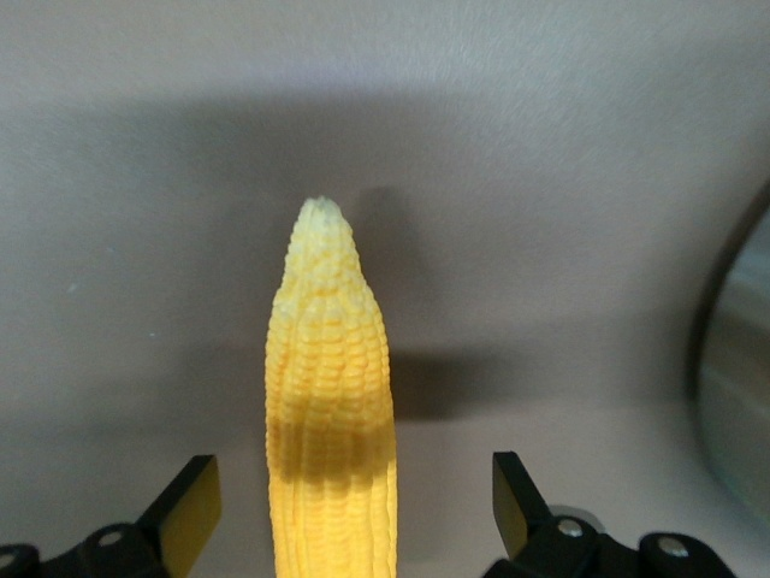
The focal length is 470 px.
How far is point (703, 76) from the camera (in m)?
0.14
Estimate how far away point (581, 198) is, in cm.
16.0
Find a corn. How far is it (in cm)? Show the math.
Location: (330, 440)
Edge pixels: (266, 390), (388, 386)
Size in pixels = √((388 − 266)² + (390 − 386)²) = 122 px
Real size ≈ 4.0 cm
Depth = focal length × real size / size in pixels = 470 × 4.0 / 122 = 15.4 cm
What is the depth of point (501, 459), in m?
0.14
